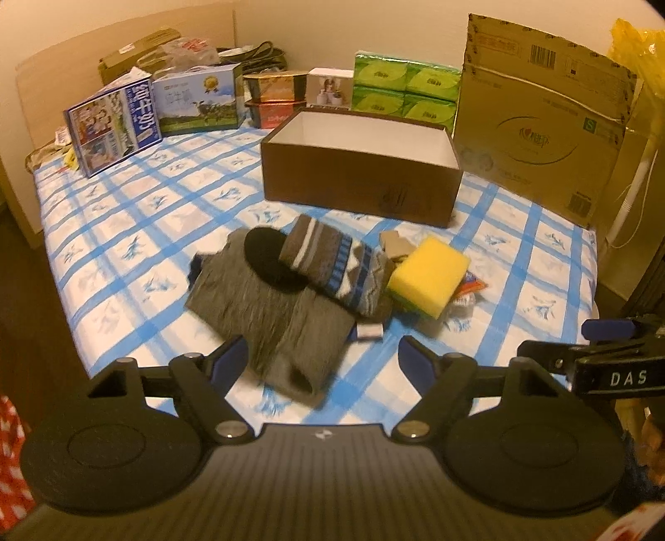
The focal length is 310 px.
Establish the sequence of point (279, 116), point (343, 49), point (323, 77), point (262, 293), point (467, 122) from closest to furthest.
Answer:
point (262, 293), point (467, 122), point (323, 77), point (279, 116), point (343, 49)

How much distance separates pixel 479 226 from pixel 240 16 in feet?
6.21

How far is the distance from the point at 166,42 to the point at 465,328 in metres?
1.64

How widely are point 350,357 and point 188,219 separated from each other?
0.38 metres

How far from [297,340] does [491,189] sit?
585 mm

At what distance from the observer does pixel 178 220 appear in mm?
525

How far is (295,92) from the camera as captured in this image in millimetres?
807

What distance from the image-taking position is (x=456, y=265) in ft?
1.21

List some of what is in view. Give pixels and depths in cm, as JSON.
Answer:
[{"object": "patterned knit sock", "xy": [333, 266], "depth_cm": 33.8}, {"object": "yellow sponge", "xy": [428, 275], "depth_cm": 34.6}, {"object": "folded grey garment", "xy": [266, 316], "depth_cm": 30.7}, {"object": "open brown box", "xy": [362, 179], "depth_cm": 49.7}, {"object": "tall corrugated cardboard carton", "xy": [540, 121], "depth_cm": 49.2}, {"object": "blue-and-white checked bedsheet", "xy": [137, 233], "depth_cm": 49.8}]

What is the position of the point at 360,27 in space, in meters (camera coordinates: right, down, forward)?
(0.168, -1.071, 1.105)

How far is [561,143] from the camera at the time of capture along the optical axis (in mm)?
484

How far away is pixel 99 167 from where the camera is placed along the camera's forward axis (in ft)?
2.29

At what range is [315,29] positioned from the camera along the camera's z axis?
123.2 centimetres

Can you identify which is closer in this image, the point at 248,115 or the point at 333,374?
the point at 333,374

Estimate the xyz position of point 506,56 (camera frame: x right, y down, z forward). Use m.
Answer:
(0.388, -0.438, 0.462)

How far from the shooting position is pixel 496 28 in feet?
1.42

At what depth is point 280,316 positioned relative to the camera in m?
0.32
